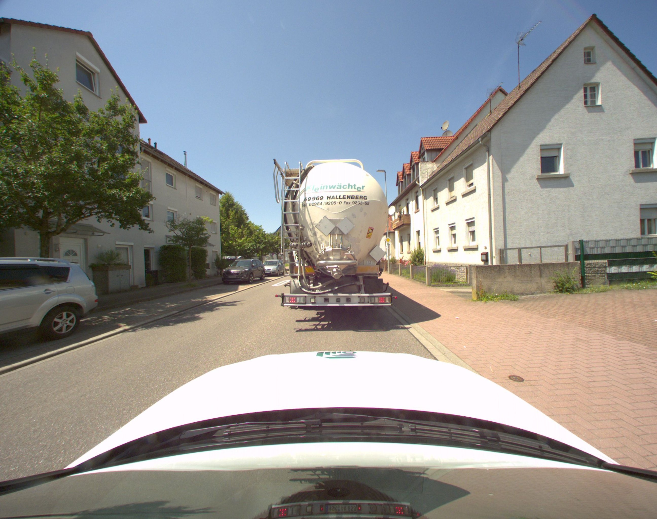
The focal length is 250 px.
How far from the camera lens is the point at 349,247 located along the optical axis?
209 inches

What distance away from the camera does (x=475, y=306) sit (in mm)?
6620

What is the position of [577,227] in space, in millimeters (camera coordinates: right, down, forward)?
(10840, -1320, 10902)

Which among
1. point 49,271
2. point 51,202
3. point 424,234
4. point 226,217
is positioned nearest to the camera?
point 49,271

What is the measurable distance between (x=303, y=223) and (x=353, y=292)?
185cm

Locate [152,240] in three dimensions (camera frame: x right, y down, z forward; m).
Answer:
(-11.61, -1.15, 15.83)

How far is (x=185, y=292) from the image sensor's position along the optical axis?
40.8 ft

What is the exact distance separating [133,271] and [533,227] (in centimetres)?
2030

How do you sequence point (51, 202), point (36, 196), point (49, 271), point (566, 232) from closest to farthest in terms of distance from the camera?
point (49, 271), point (36, 196), point (51, 202), point (566, 232)

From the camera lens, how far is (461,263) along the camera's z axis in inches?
557

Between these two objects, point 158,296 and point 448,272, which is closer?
point 158,296

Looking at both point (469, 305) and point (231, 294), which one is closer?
point (469, 305)

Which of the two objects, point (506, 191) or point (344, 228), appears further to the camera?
point (506, 191)

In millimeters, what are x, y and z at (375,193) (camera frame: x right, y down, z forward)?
(949, -1443, 5548)

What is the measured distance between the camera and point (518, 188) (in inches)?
435

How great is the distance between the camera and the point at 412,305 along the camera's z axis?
24.5 ft

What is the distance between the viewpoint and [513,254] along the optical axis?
36.2 feet

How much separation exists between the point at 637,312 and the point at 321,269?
6.44m

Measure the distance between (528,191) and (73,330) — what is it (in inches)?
636

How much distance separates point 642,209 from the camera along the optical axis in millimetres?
10862

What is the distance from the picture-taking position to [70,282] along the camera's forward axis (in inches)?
214

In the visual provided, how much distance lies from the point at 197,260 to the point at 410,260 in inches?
661

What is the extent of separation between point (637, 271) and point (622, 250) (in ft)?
2.49
